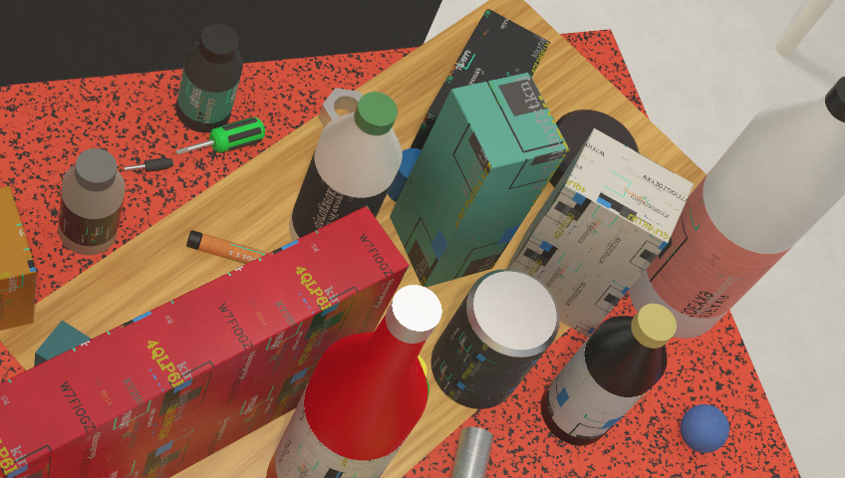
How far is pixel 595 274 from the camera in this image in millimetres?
1140

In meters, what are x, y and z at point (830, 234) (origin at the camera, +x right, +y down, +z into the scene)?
(0.623, -0.007, 2.179)

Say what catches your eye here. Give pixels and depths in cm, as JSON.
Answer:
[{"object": "ball", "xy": [704, 428], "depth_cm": 115.7}, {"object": "screwdriver", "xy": [232, 135], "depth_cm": 119.3}]

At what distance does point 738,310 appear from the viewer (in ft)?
6.77

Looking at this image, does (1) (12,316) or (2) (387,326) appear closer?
(2) (387,326)

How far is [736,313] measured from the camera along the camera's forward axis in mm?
2061

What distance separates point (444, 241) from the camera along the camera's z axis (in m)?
1.13

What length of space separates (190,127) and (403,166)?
0.18 metres

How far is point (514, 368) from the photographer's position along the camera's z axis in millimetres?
1082

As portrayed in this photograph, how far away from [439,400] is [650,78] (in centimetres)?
120.5

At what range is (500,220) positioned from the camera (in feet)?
3.71

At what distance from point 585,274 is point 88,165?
39.7 centimetres

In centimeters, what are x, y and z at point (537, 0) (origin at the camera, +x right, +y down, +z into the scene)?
(18.2, -37.7, 225.5)

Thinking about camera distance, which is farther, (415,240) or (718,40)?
(718,40)

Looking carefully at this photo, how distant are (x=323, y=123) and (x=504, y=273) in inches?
9.83

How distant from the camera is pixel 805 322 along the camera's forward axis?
6.842ft

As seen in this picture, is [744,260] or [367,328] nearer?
[367,328]

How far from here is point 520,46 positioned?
1.24 metres
